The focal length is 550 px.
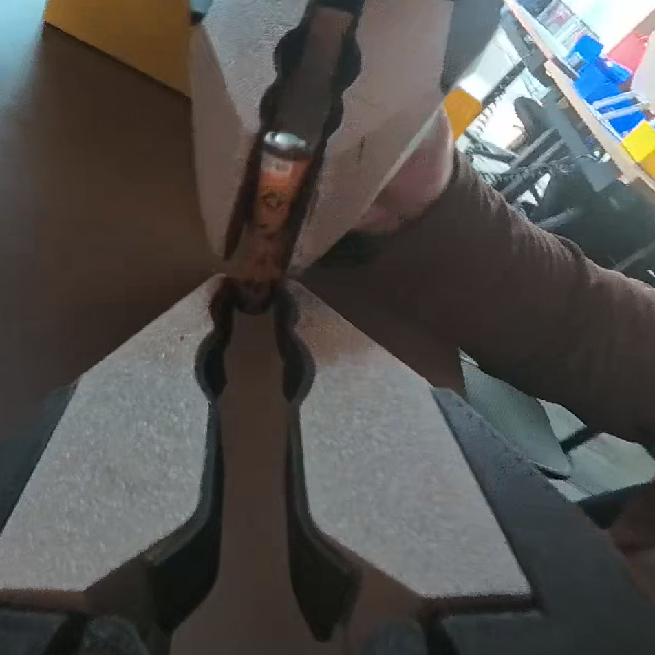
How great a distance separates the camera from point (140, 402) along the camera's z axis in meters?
0.088

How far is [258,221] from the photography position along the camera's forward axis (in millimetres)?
118

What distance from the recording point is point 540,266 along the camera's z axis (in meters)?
0.386

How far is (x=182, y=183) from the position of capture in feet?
0.995

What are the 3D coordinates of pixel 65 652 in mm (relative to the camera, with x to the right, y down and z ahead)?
(-29, 36, 57)

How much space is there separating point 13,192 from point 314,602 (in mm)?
217

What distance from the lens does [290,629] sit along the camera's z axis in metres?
0.189

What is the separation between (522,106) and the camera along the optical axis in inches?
133.35

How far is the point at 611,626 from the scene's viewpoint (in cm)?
6.5

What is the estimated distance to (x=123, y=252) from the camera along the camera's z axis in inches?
9.52

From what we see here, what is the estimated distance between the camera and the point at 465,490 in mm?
80

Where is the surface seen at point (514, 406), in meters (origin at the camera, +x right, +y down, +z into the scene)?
(0.168, 0.074, 0.545)

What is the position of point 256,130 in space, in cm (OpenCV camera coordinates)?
(-1.6, -4.2, 11.9)
